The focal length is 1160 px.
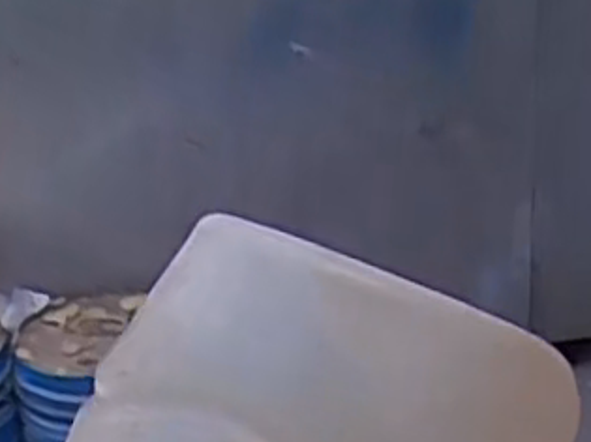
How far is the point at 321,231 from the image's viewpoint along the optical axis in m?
2.17

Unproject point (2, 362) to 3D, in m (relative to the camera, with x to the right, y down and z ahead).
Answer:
(-0.451, 0.217, 1.829)

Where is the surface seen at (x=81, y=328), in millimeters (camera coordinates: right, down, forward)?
(-349, 175, 1929)

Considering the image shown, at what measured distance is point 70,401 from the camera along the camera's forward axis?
1.81 metres

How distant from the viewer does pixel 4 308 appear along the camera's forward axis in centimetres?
195.0

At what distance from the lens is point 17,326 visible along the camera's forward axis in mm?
1923

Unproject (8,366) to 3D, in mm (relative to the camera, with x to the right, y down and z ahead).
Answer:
(-446, 225, 1846)

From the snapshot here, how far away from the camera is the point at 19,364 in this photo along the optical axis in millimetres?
1854

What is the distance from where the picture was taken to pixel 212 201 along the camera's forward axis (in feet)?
6.61

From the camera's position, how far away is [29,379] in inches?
72.29

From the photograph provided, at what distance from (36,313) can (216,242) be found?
184.1 cm

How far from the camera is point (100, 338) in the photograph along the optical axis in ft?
6.18

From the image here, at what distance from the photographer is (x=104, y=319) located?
75.86 inches
